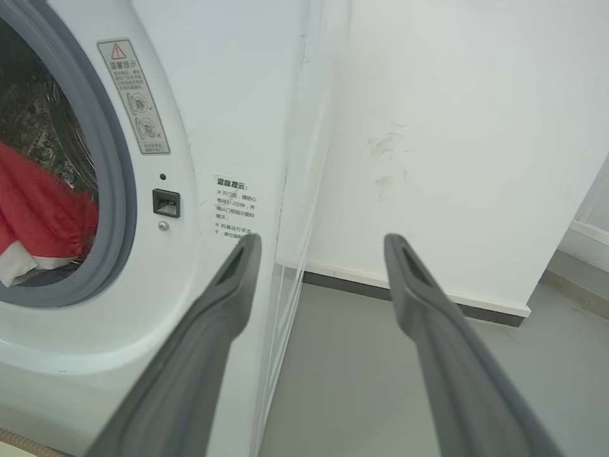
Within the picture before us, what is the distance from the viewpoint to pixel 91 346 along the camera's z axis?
1.219ft

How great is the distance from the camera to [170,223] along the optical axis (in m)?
0.277

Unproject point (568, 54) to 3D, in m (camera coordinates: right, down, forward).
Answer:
(0.579, -0.382, 0.638)

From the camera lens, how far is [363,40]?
2.342ft

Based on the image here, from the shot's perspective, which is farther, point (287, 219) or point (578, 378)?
point (578, 378)

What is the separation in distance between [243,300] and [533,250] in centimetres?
98.9

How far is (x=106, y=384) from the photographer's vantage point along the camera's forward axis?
1.197ft

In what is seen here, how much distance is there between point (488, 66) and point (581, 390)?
33.01 inches

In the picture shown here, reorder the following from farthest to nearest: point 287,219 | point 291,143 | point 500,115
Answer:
point 500,115
point 287,219
point 291,143

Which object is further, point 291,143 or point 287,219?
point 287,219

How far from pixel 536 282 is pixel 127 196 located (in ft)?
3.358

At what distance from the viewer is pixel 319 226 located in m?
0.925

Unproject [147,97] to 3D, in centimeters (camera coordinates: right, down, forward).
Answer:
(-11.6, -9.7, 23.3)

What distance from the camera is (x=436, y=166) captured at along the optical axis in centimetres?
79.6

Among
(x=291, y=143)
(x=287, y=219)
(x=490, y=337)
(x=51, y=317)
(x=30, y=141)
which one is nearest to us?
(x=291, y=143)

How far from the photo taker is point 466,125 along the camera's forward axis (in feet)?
2.437

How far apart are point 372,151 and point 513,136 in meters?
0.342

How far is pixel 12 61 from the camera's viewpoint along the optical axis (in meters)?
0.535

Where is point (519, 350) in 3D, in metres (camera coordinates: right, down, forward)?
(0.608, 0.347, 0.851)

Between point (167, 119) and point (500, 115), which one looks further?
point (500, 115)

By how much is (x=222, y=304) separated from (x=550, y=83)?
89.7 cm

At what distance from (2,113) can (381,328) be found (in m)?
0.946

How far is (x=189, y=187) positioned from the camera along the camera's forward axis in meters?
0.259
